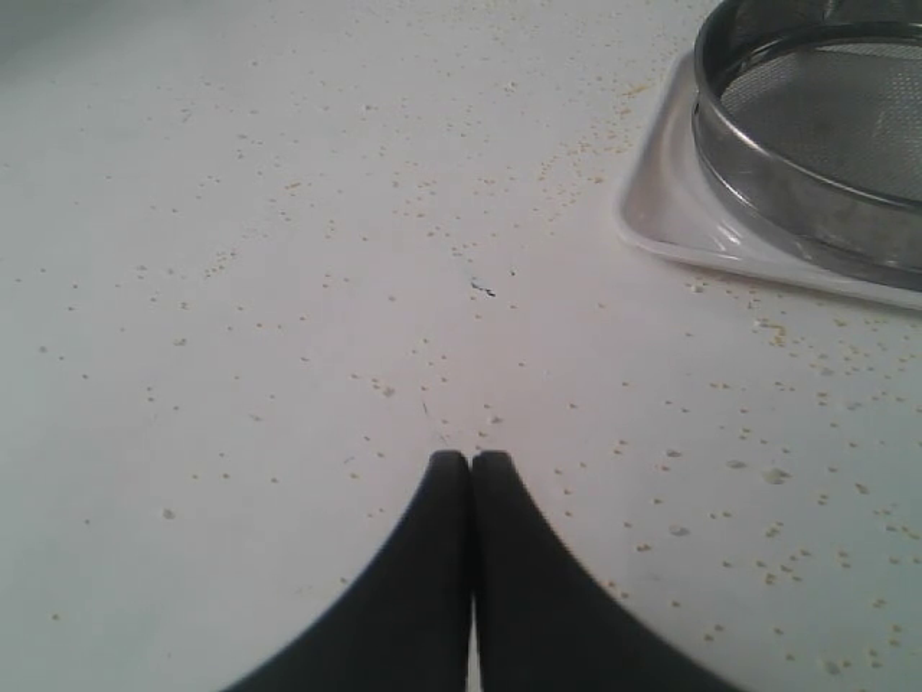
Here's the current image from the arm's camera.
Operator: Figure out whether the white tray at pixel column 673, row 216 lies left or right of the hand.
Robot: right
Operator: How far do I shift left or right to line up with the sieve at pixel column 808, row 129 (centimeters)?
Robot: 17.3 to the right
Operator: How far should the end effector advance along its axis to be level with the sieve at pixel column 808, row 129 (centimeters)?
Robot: 26.7
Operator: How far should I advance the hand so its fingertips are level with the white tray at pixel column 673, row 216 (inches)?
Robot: 9.3
